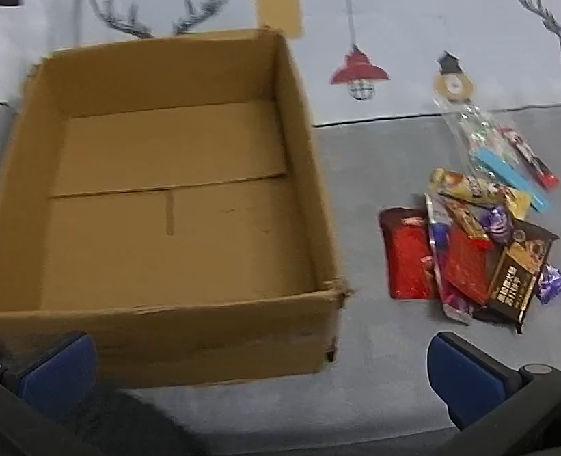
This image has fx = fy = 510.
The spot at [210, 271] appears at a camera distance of 481 mm.
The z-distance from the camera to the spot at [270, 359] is 412 mm.
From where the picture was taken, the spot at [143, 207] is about 520 mm away.
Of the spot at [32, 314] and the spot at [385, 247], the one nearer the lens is the spot at [32, 314].
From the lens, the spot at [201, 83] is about 579 mm away.
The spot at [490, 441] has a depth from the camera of 70 mm.
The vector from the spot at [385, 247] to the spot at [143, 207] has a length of 253 mm.
